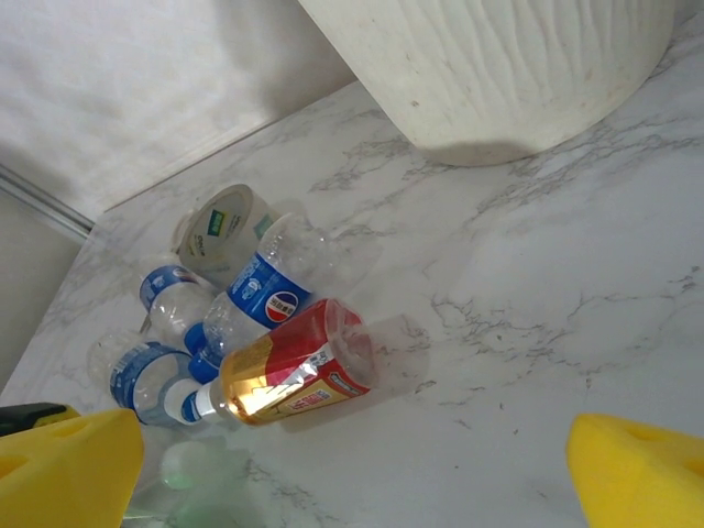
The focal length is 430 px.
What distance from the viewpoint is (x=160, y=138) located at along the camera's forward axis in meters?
0.656

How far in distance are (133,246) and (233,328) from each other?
40.1cm

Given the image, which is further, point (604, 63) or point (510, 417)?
point (604, 63)

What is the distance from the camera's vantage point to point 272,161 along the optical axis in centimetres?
54.2

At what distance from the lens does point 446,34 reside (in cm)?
24.2

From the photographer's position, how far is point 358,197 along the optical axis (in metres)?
0.407

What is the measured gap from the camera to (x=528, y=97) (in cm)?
27.3

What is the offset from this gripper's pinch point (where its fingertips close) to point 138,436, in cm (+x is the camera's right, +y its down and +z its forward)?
(-4.8, 0.1, 0.2)

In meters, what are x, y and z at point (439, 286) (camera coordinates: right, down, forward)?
(0.061, 0.013, 0.302)

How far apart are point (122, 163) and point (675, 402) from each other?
30.41 inches

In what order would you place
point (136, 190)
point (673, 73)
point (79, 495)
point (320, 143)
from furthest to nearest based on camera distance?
point (136, 190)
point (320, 143)
point (673, 73)
point (79, 495)

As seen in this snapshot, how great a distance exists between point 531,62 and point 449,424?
8.55 inches

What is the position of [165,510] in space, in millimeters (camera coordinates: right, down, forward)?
(-145, 190, 335)

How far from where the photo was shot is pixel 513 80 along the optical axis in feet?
0.865

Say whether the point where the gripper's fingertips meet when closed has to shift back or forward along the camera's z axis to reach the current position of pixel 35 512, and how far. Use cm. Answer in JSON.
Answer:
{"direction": "back", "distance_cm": 2.8}

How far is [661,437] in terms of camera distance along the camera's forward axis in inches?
3.06

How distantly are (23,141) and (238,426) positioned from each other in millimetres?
651

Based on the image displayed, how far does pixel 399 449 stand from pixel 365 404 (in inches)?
1.54

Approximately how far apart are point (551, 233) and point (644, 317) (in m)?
0.075

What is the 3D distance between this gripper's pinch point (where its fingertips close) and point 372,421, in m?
0.194

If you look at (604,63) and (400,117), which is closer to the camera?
(604,63)

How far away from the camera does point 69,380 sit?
538 millimetres

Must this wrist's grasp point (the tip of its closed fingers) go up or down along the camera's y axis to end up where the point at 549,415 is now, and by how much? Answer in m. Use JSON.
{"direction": "down", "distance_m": 0.040}

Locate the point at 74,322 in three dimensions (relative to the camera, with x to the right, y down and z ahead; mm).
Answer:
(-403, 80, 624)

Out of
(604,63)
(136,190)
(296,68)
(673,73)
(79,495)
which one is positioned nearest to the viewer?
(79,495)

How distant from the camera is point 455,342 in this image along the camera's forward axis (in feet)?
0.894
